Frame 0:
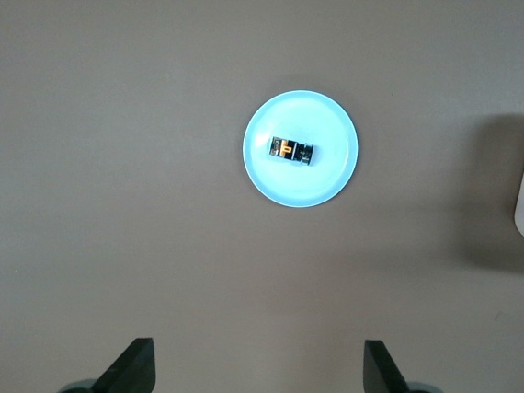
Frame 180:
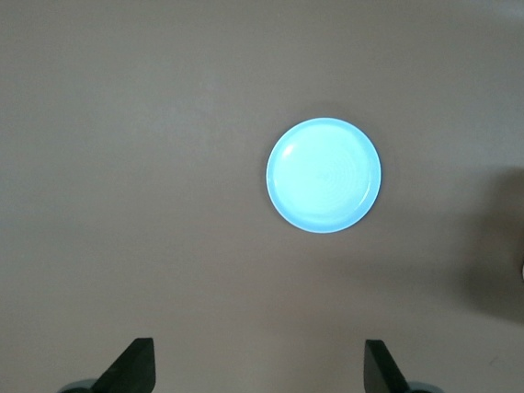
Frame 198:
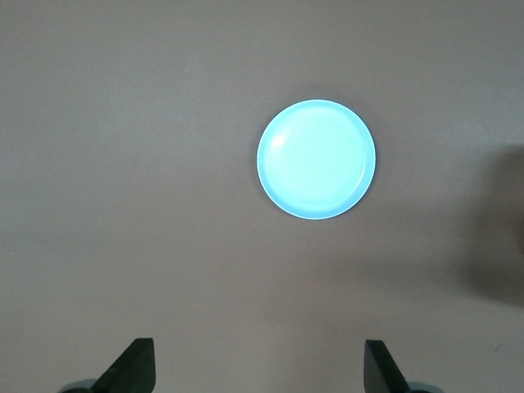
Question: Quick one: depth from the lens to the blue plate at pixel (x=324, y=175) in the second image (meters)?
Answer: 0.592

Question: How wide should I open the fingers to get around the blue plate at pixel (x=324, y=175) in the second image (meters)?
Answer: 0.188

